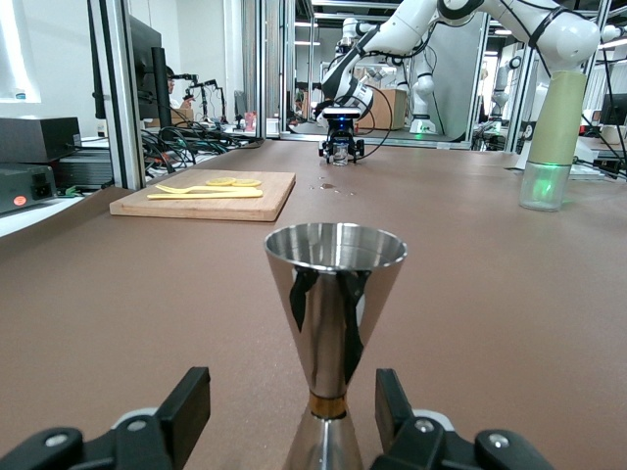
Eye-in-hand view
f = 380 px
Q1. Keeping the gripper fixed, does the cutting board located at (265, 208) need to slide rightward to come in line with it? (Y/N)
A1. Y

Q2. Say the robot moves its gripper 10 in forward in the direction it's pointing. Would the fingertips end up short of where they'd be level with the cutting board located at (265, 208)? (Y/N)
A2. Y

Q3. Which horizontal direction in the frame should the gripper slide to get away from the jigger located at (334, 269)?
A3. left

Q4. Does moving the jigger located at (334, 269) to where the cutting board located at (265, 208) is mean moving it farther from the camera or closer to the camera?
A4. farther

